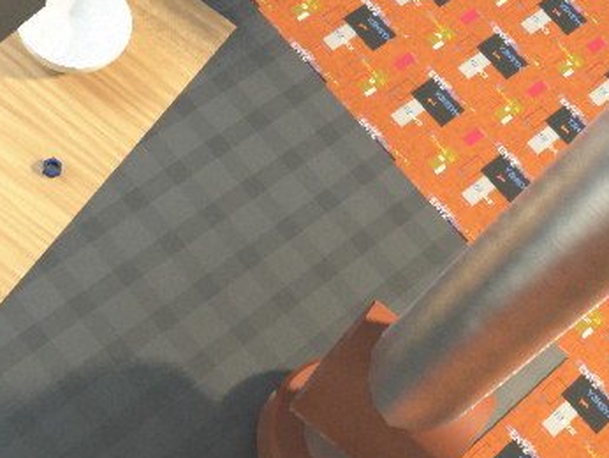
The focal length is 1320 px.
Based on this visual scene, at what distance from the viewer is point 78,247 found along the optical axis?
37.00 inches

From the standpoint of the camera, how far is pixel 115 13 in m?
1.00

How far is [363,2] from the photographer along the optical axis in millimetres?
1985

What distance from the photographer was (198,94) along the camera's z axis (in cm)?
102.6

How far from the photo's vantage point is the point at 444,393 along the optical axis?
0.76 meters

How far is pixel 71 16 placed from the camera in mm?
1013

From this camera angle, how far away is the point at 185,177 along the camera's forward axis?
0.99 m

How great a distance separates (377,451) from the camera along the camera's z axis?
2.661ft
